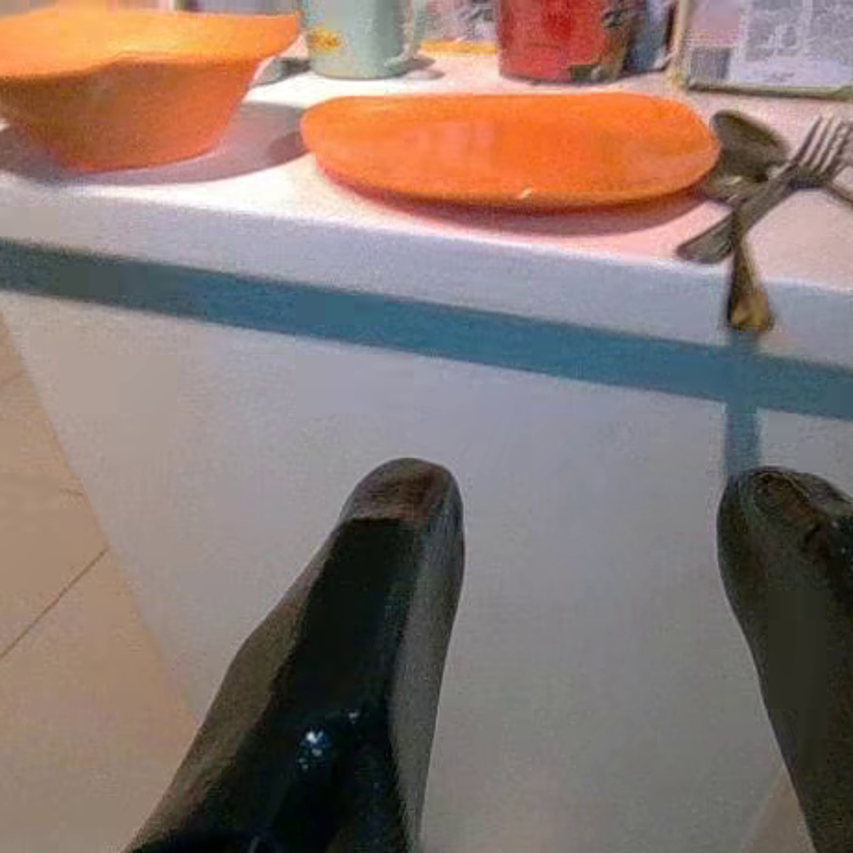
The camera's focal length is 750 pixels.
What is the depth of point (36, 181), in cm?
35.4
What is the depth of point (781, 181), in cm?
37.3
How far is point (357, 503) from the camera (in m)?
0.086
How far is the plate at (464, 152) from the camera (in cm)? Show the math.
True span ~ 20.3 cm
Opposite edges: (315, 154), (717, 149)
Apparent span = sqrt((717 - 315)**2 + (154 - 149)**2) = 402 px
Depth = focal length * true span / apparent span = 750 * 20.3 / 402 = 37.9 cm
